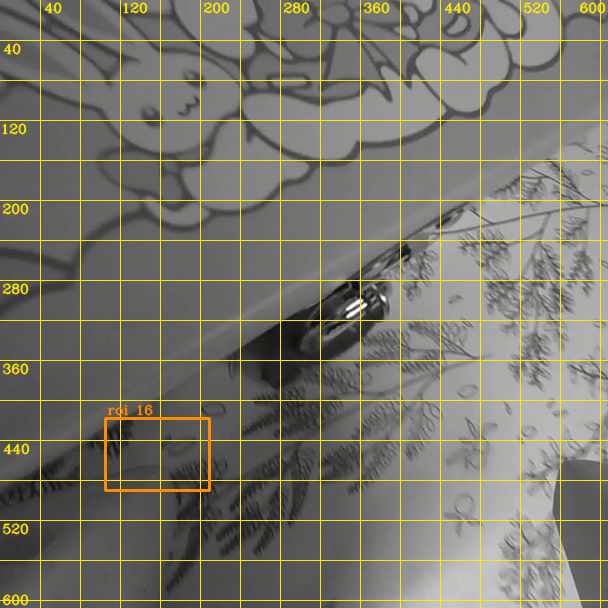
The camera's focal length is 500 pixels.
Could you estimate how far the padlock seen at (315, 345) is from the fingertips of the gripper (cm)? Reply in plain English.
The Euclidean distance from the gripper fingertips to the padlock seen at (315, 345) is 3 cm.
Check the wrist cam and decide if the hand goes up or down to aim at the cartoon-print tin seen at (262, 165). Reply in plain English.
To point straight at the cartoon-print tin seen at (262, 165), the robot's hand shifts in its camera picture up.
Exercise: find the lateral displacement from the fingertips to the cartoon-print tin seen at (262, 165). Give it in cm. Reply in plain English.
Centering the tool tip on the cartoon-print tin seen at (262, 165) calls for a sideways translation of 1 cm left.
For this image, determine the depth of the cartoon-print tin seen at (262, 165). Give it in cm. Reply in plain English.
From the viewpoint of this photo, the cartoon-print tin seen at (262, 165) is 5 cm away.
